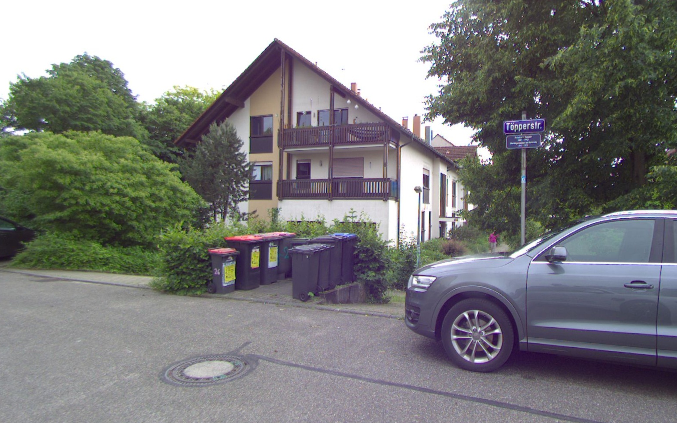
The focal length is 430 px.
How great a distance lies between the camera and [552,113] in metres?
7.54

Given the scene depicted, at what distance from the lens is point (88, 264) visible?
13.3 meters

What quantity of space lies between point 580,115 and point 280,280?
652 centimetres

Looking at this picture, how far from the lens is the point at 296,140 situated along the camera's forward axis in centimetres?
2389

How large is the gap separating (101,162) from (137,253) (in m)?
3.04

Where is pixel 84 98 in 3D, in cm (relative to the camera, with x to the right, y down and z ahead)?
(-1696, -725, 2956)

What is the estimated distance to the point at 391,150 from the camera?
23.0 meters

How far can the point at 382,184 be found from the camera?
2323cm

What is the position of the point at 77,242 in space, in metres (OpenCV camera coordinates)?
(-7.86, 0.90, 13.37)

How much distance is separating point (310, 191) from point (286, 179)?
1.71 metres

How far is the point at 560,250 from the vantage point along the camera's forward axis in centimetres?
372

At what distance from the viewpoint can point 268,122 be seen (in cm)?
2928

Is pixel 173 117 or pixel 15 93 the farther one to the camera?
pixel 173 117

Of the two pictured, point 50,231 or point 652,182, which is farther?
point 50,231

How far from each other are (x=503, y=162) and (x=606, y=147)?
425 cm

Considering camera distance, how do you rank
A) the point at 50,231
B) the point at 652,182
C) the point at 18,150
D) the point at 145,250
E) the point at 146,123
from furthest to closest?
the point at 146,123 > the point at 145,250 > the point at 50,231 > the point at 18,150 > the point at 652,182

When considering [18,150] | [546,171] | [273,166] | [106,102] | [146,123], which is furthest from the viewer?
[146,123]

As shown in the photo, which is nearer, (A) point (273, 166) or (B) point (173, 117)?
(A) point (273, 166)

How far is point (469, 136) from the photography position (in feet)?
33.2

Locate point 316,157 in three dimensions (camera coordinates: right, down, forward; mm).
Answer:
(-1224, -3030, 24924)

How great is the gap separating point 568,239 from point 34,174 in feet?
50.6

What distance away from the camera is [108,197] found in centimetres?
1362

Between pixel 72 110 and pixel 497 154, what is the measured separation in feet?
92.9
